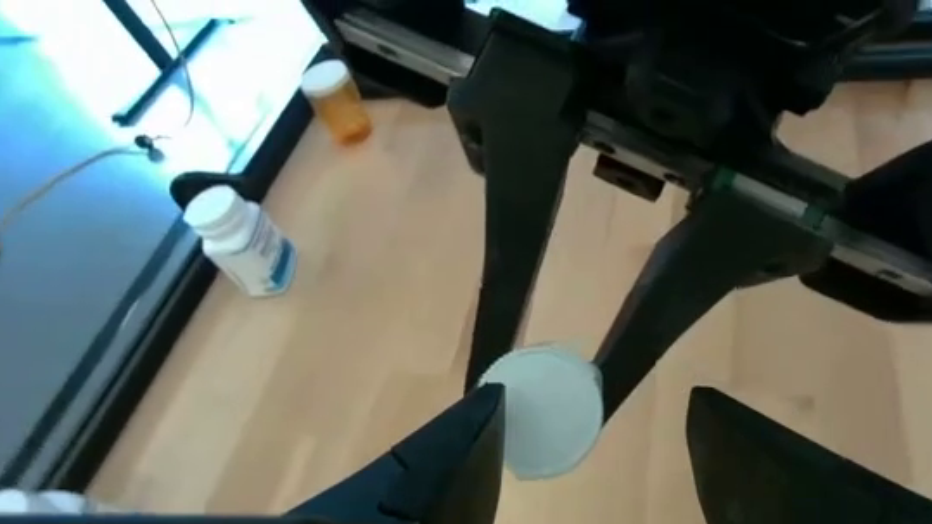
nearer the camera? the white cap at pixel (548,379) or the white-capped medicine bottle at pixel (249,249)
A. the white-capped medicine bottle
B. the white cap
B
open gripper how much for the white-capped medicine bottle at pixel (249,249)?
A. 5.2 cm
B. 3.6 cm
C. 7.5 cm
A
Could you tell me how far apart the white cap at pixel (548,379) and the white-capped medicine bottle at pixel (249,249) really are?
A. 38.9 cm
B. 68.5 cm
A
